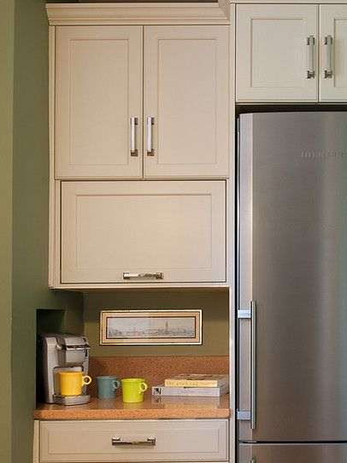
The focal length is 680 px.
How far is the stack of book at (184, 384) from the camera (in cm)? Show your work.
Opposite edges: (151, 387), (228, 386)
Real size ≈ 32.8 cm
Apparent size = √((228 - 151)² + (387 - 386)²) = 77 px
Depth = focal length · real size / apparent size = 680 · 32.8 / 77 = 289.7 cm
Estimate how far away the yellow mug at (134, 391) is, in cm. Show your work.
Opposite edges: (121, 389), (147, 389)
Real size ≈ 10.8 cm
Apparent size = 147 - 121 = 26 px
Depth = focal length · real size / apparent size = 680 · 10.8 / 26 = 282.5 cm
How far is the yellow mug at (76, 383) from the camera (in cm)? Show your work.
Opposite edges: (58, 382), (91, 382)
Real size ≈ 13.1 cm
Apparent size = 91 - 58 = 33 px
Depth = focal length · real size / apparent size = 680 · 13.1 / 33 = 269.9 cm
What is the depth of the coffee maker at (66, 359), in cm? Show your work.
Opposite edges: (61, 334), (61, 403)
Real size ≈ 27.9 cm
Apparent size = 403 - 334 = 69 px
Depth = focal length · real size / apparent size = 680 · 27.9 / 69 = 275.0 cm
